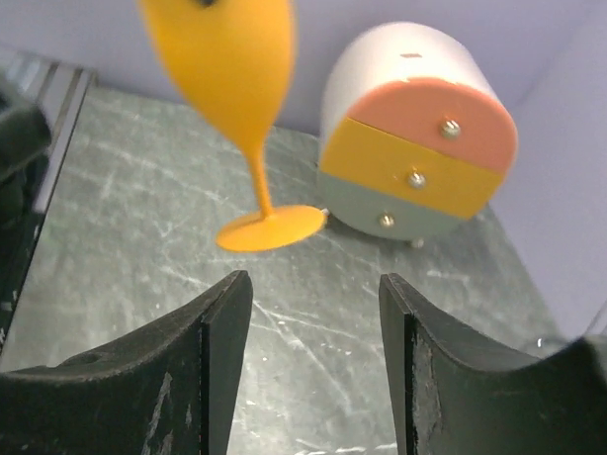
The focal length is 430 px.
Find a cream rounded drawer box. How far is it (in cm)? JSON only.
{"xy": [417, 127], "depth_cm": 47.9}
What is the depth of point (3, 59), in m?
0.566
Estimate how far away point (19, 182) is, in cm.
39.7
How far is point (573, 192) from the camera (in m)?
0.687
